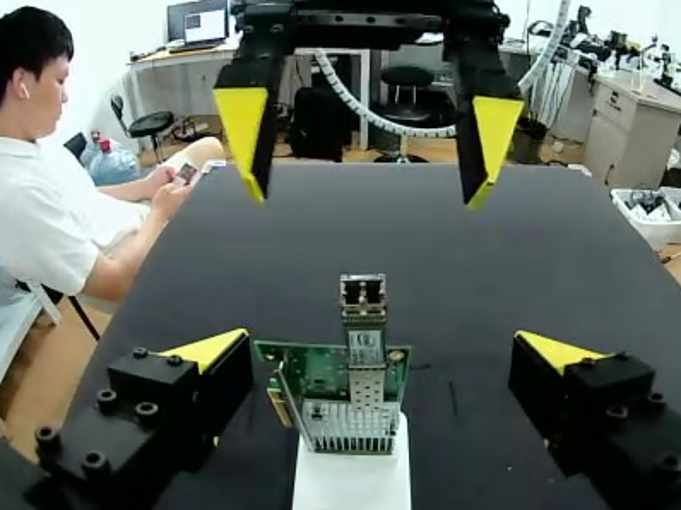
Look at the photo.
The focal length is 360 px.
From the look of it, point x=536, y=432 is 23.4 cm from the camera.
Checking point x=385, y=76 against the green circuit card near x=331, y=373, the one with less depth is the green circuit card near x=331, y=373.
The camera's distance to the metal network port near x=367, y=384 comes out to 15.7 cm.
Of point x=406, y=471 and point x=402, y=77, nearest the camera position is point x=406, y=471.
Point x=351, y=130 appears at a camera distance of 235.8 cm.
